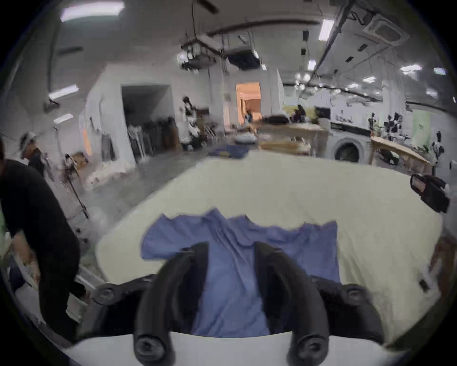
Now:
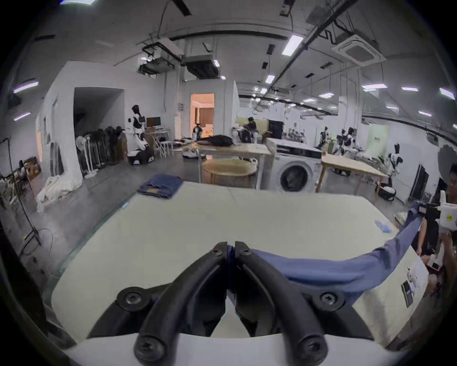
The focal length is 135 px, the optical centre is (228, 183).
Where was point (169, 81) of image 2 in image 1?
[213, 75]
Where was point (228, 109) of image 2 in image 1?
[274, 98]
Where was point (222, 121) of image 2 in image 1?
[269, 109]
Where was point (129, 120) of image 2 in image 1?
[181, 110]
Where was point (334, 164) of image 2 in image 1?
[382, 143]
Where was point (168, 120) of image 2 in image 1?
[216, 112]
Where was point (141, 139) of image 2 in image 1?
[194, 126]
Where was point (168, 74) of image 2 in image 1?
[211, 68]
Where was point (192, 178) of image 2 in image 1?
hidden
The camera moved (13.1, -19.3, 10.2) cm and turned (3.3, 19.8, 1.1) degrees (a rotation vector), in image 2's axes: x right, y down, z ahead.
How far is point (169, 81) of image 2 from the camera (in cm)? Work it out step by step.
Same point in image 1: (213, 75)
Lens distortion: too large to triangulate
Depth: about 439.0 cm
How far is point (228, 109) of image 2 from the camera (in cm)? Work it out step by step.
Same point in image 1: (274, 98)
Lens distortion: too large to triangulate
Depth: about 554.4 cm
